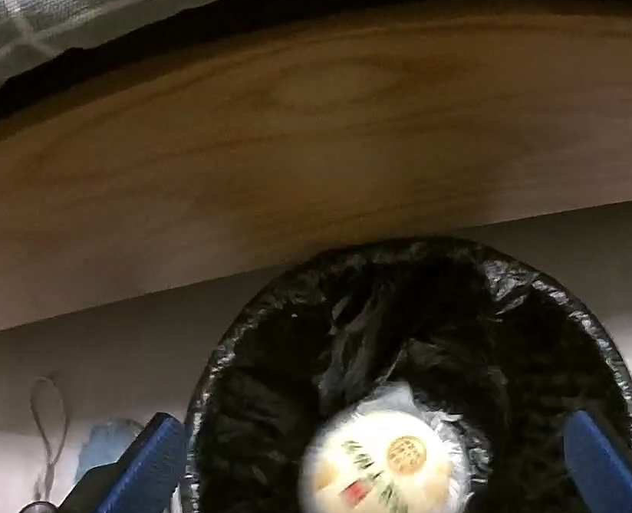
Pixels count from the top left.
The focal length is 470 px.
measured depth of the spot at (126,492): 8.0cm
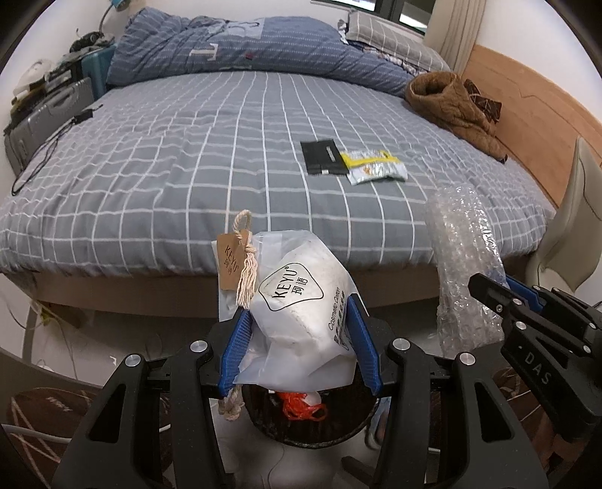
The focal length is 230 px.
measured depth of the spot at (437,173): 40.7cm
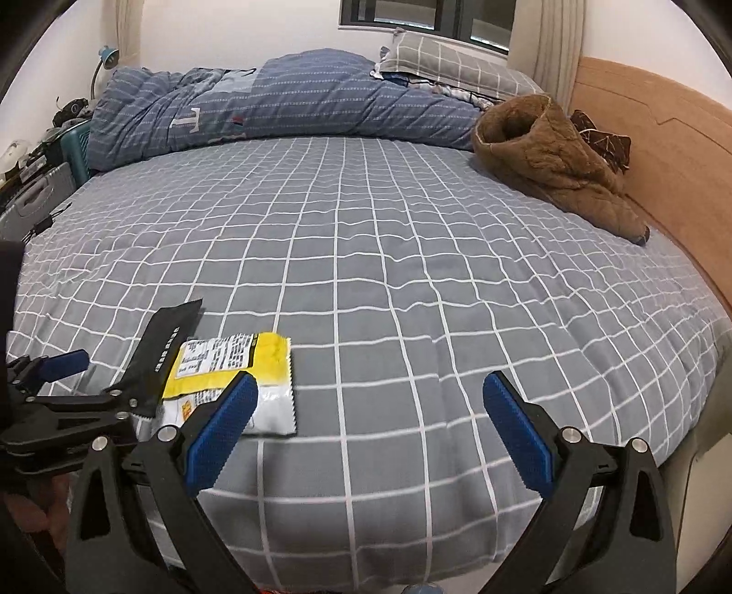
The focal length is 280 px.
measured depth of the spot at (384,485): 13.6cm
